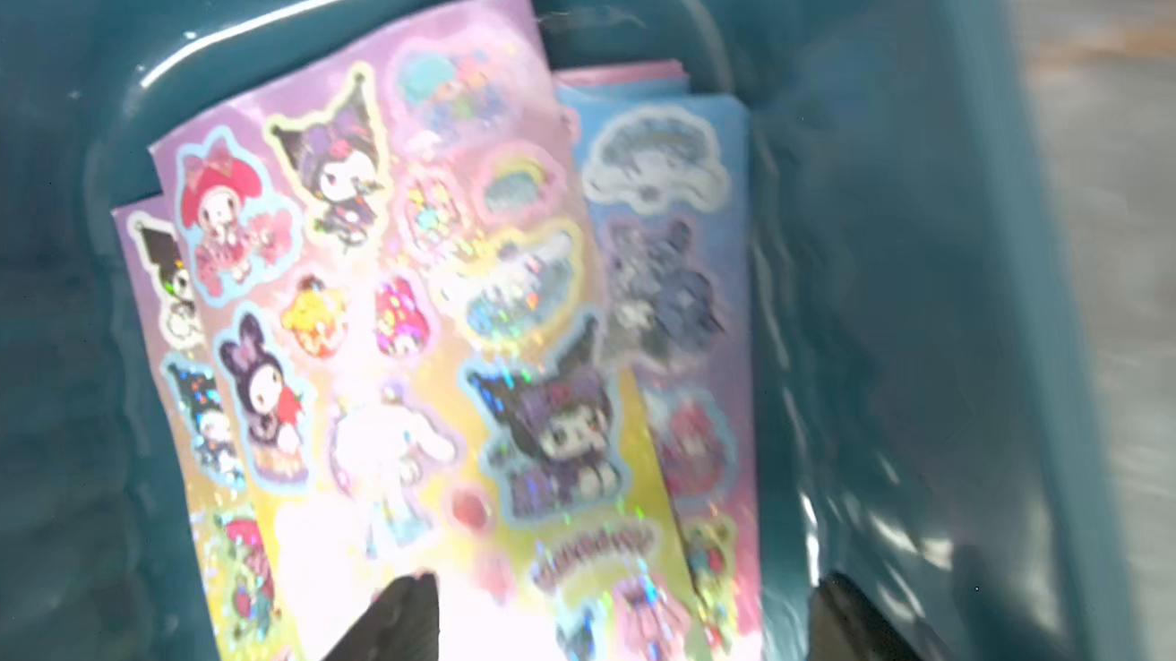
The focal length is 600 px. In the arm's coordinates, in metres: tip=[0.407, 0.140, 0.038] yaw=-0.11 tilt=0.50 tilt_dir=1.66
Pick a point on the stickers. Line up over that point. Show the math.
Stickers: pixel (430, 303)
Going straight down, the gripper lands at: (636, 548)
Error right in the picture ≈ -0.040 m
Error up in the picture ≈ 0.043 m
Picture right, in the arm's axes = (cos(yaw), sin(yaw)) = (cos(-0.11), sin(-0.11)) = (0.994, -0.110)
Picture up, in the arm's axes = (-sin(yaw), cos(yaw)) = (0.110, 0.994)
Move = error right × picture right + error up × picture up = -0.040 × (0.994, -0.110) + 0.043 × (0.110, 0.994) = (-0.035, 0.047) m
New position = tip + move = (0.407, 0.140) + (-0.035, 0.047) = (0.372, 0.187) m
Distance to move = √((-0.035)² + 0.047²) = 0.059 m
Lined up already (within 0.02 m)? 0.059 ≥ 0.02, so no
